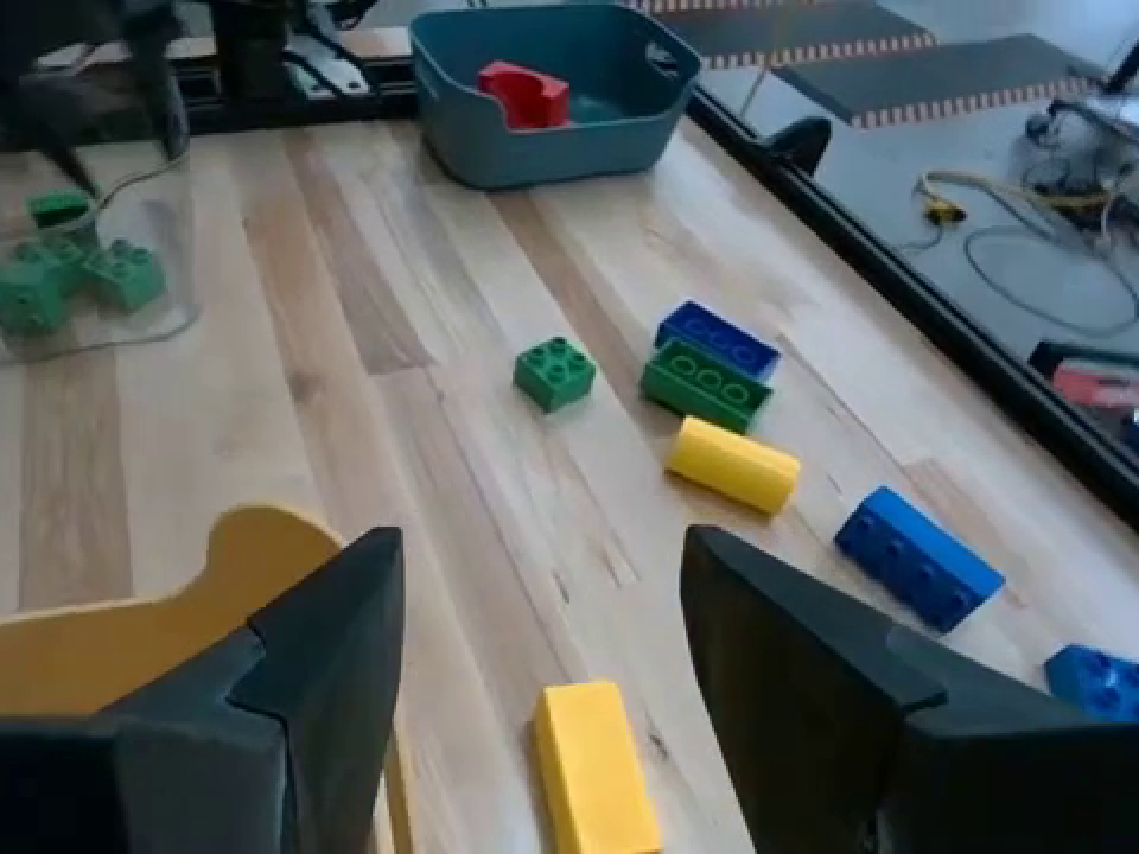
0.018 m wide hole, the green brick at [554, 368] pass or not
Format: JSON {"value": false}
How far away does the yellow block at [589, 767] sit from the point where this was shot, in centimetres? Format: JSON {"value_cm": 26.8}
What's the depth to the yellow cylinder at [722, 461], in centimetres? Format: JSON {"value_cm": 38.1}
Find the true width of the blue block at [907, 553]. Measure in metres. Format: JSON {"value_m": 0.037}
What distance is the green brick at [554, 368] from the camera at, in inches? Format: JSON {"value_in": 16.4}
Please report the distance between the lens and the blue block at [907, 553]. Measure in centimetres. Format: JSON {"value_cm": 34.9}
